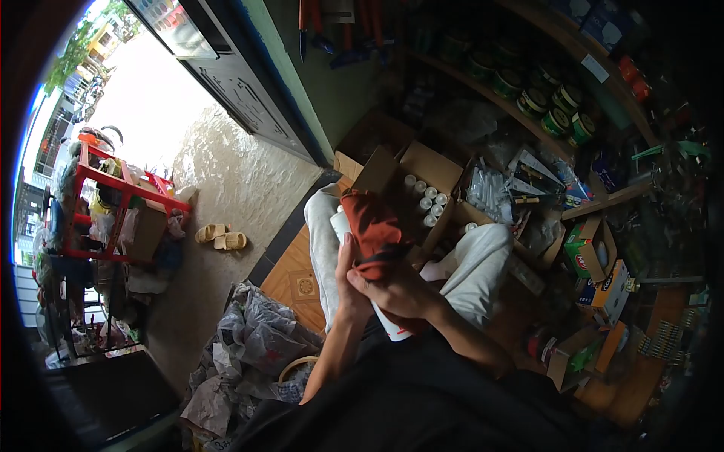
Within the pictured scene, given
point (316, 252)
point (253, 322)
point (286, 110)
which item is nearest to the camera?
point (316, 252)

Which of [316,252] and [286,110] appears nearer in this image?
[316,252]

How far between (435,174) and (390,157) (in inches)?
7.39

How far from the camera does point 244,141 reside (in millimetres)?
1252

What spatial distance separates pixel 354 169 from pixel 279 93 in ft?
1.466

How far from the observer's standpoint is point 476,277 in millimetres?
578

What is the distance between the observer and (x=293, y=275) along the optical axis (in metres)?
1.092

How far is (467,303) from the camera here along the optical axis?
1.748 ft

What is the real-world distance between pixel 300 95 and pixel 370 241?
51.9cm

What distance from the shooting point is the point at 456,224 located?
0.948 meters

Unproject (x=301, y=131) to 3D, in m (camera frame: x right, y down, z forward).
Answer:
(-0.256, -0.392, 0.827)

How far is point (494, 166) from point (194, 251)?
1712 millimetres

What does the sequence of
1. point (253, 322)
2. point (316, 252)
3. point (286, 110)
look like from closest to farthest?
point (316, 252) < point (286, 110) < point (253, 322)

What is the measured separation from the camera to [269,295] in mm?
1073

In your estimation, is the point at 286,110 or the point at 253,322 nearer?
the point at 286,110

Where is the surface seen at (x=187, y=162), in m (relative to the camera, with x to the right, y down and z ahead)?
(-1.300, -0.495, 1.253)

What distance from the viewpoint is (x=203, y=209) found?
1.219m

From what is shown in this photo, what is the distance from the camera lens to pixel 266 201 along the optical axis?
1199 millimetres

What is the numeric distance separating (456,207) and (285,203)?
85.6 centimetres

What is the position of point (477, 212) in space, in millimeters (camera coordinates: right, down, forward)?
(460, -73, 876)

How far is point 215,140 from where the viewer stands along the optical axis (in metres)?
1.264

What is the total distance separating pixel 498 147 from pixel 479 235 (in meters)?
0.463
